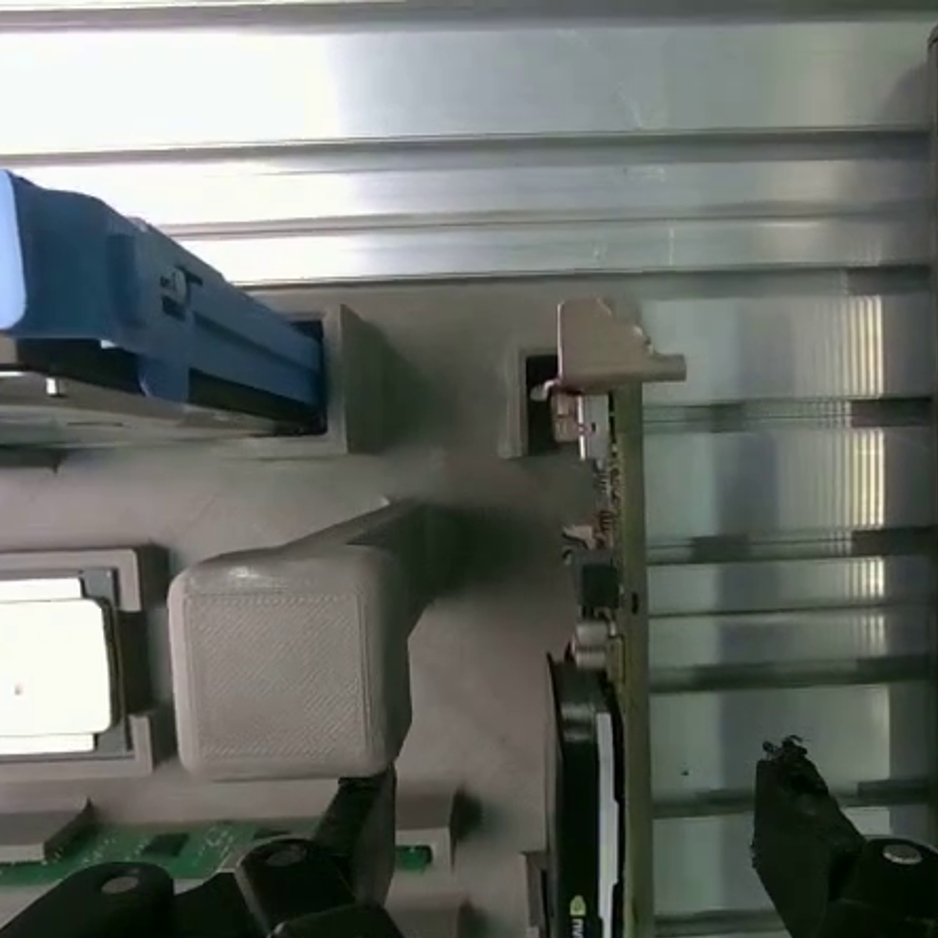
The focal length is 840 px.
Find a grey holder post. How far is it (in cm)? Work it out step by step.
Pixel: (290, 653)
Edges: (172, 644), (406, 639)
Apparent size = √((406 - 172)² + (644 - 639)²) = 234 px
Physical size ≈ 3.0 cm
Depth = focal length × physical size / apparent size = 840 × 3.0 / 234 = 10.8 cm
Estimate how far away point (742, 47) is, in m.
0.241
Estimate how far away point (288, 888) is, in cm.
9.7
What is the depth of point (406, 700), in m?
0.116
